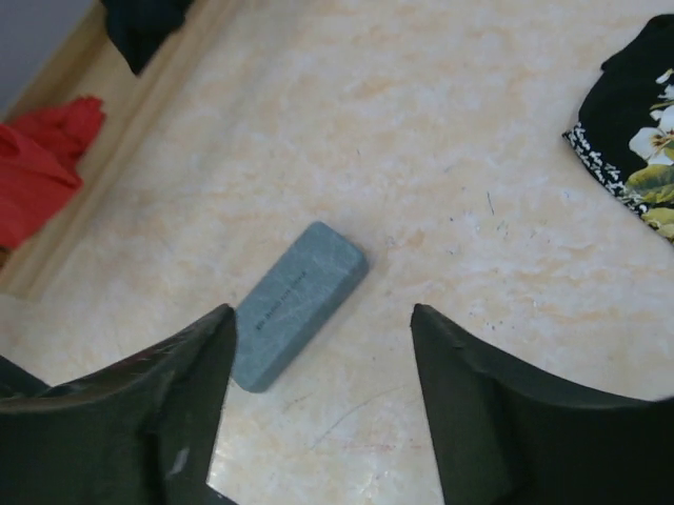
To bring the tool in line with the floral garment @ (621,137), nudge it right.
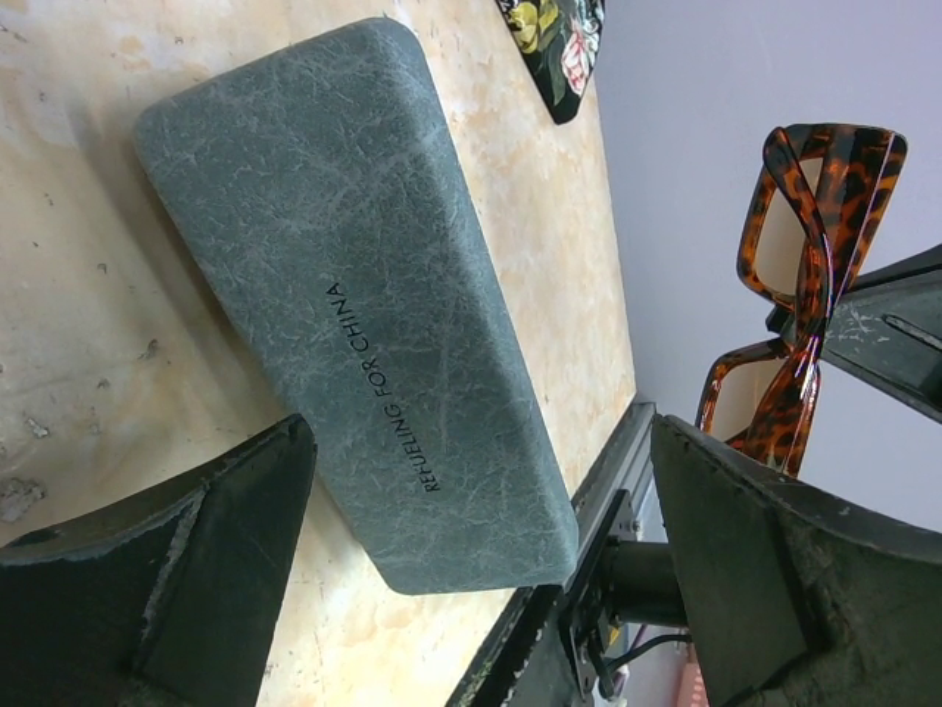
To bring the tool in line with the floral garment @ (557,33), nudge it right.
